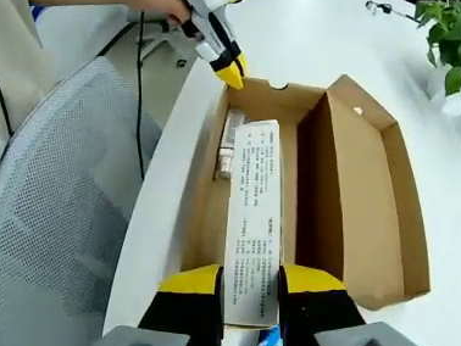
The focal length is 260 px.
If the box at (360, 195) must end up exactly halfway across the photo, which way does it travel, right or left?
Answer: Left.
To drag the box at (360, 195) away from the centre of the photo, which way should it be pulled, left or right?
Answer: Right.
